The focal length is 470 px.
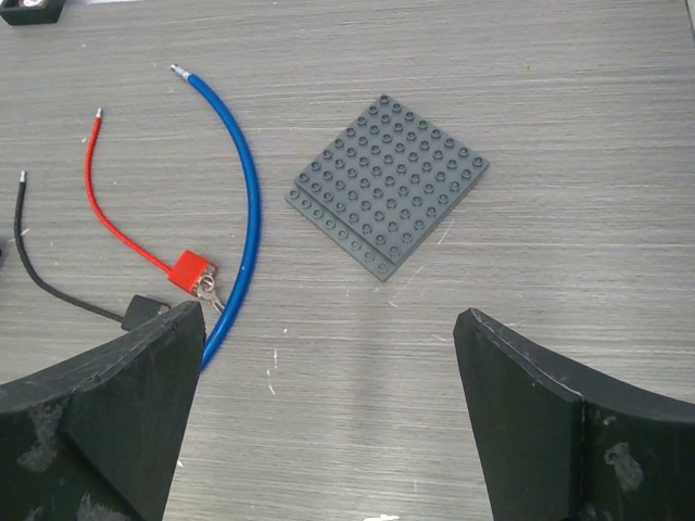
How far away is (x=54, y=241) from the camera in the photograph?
18.58 inches

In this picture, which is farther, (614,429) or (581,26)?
(581,26)

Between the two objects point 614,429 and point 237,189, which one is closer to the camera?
point 614,429

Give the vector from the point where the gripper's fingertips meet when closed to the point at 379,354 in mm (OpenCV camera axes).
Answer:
(33, 61, 243)

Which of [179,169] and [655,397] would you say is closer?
[655,397]

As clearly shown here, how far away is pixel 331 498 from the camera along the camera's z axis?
35.7cm

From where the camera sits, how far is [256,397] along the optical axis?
391 mm

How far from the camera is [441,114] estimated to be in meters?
0.468

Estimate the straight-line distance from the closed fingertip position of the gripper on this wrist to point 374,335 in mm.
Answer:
254

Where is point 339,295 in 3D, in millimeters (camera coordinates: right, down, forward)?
(-8, 31, 414)

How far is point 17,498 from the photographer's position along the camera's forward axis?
63 mm

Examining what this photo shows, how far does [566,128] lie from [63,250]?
0.508 metres

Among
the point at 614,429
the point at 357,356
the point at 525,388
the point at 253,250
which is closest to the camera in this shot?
the point at 614,429

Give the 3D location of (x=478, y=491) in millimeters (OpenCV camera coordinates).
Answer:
(97, 171, 347)

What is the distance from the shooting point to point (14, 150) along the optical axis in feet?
1.716

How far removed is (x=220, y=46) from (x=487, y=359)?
535 millimetres

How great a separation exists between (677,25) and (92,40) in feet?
2.148

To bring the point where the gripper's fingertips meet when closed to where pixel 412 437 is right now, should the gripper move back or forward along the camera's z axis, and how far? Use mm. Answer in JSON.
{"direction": "forward", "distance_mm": 217}

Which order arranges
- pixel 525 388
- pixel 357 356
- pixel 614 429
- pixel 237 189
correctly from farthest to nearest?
pixel 237 189
pixel 357 356
pixel 525 388
pixel 614 429

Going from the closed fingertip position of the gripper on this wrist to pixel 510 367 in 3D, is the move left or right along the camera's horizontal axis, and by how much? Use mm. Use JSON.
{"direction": "right", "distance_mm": 41}

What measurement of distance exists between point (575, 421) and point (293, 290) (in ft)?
1.170

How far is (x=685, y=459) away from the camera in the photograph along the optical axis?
0.054m

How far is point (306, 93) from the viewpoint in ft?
1.638

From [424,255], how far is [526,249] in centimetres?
8.7

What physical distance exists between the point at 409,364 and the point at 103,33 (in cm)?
54.4

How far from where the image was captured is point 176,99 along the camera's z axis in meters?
0.520

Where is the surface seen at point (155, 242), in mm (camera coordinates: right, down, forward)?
(-189, -18, 456)
